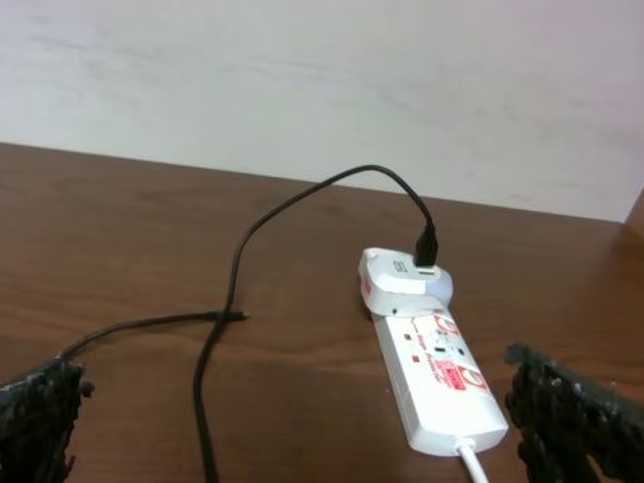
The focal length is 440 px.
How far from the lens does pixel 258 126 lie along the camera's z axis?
561 millimetres

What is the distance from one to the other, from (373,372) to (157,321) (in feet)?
0.551

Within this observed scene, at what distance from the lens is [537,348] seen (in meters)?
0.384

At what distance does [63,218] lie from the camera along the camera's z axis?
16.66 inches

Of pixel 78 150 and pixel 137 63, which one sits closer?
pixel 137 63

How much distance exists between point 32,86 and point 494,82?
1.891 ft

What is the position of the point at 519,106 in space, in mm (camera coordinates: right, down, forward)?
(249, -171, 570)

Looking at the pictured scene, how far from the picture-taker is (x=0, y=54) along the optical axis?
49.3 cm

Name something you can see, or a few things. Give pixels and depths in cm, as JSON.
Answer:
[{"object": "white adapter", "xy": [393, 279], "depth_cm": 33.4}]

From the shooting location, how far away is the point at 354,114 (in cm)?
56.1

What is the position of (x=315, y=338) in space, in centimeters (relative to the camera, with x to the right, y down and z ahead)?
(-0.5, 7.7, 34.5)

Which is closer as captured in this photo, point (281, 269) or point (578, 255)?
point (281, 269)

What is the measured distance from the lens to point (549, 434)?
0.289 feet

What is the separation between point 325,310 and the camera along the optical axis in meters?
0.376

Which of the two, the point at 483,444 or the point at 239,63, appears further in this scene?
the point at 239,63

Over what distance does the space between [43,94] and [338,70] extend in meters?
0.374

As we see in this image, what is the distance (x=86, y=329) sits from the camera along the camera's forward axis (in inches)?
12.14

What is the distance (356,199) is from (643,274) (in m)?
0.344
